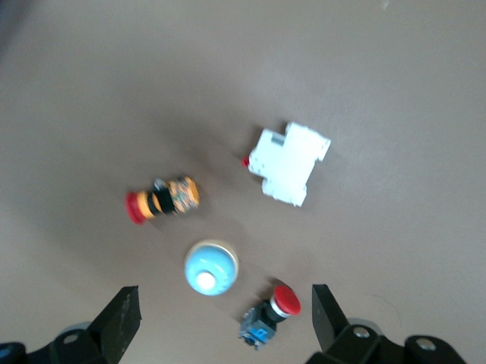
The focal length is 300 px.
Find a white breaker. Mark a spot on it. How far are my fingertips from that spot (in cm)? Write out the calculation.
Where the fingertips would meet: pixel (225, 290), depth ≈ 16.4 cm
White breaker: pixel (284, 159), depth ≈ 29.6 cm
Ahead = object depth − fingertip depth = 29.6 − 16.4 = 13.2 cm
Right of the fingertips ≈ 5.1 cm
Down from the fingertips ≈ -8.3 cm
Straight-line distance = √(ahead² + right² + down²) = √(13.2² + 5.1² + (-8.3)²) = 16.4 cm
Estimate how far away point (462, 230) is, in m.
0.331
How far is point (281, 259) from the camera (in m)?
0.358
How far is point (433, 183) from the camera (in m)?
0.322
